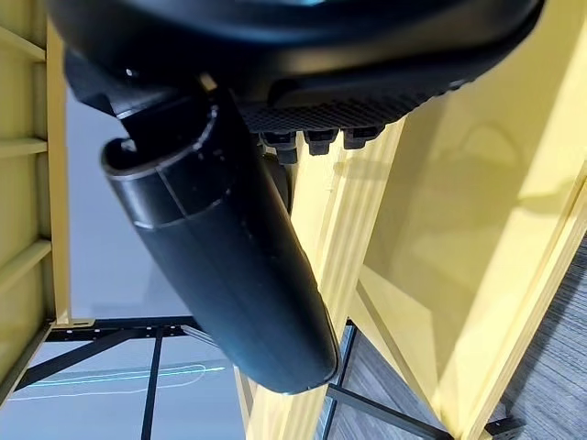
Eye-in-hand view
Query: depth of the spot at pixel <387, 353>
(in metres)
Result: 0.690 metres
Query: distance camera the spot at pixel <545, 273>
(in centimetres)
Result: 38.3 centimetres
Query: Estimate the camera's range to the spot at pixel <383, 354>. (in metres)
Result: 0.701 metres
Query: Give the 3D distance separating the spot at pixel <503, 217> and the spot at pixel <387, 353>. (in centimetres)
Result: 42.2 centimetres
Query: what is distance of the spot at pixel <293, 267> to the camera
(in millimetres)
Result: 64 millimetres
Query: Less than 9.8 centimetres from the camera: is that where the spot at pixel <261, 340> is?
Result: Yep
